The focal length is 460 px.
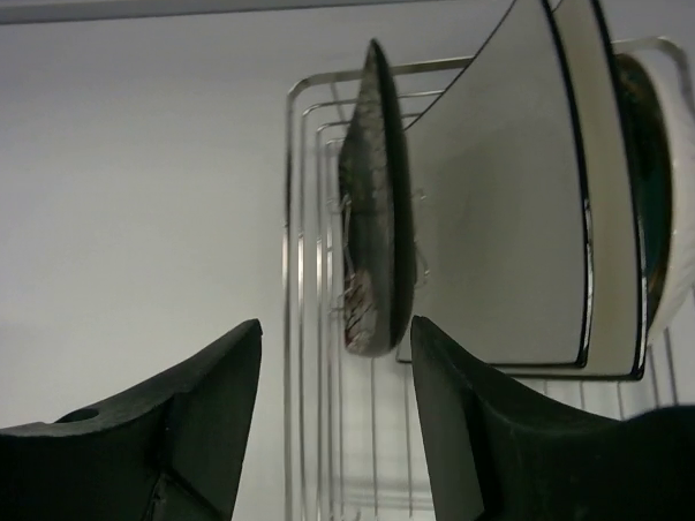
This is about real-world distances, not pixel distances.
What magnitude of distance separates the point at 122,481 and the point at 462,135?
311mm

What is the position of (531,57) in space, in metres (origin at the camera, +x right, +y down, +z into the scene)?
(0.103, -0.114, 0.254)

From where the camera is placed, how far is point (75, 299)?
494 millimetres

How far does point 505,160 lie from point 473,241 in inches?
2.28

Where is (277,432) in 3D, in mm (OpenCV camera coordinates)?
(-67, 166, 434)

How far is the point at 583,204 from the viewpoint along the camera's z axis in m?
0.213

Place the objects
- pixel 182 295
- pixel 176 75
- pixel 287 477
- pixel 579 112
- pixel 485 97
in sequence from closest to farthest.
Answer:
pixel 579 112, pixel 485 97, pixel 287 477, pixel 182 295, pixel 176 75

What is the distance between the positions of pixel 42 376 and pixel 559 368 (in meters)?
0.510

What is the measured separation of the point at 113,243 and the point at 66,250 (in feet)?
0.190

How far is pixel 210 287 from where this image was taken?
47.3 cm

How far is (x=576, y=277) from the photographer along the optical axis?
0.697 ft

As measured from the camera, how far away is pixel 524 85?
0.852 ft

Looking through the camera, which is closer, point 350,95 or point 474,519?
point 474,519

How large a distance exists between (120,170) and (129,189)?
0.028m

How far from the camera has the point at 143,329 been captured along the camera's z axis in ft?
1.561

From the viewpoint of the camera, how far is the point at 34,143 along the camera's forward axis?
1.783ft

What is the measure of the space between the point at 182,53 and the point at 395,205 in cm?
41.9

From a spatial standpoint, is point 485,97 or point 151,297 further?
point 151,297

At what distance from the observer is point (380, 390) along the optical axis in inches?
16.83

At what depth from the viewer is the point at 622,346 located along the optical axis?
0.196 metres

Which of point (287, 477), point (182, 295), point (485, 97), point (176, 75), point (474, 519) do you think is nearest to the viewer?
point (474, 519)

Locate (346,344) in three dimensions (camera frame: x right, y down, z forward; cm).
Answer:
(-0.1, 7.4, 40.2)

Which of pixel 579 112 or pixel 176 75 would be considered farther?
pixel 176 75
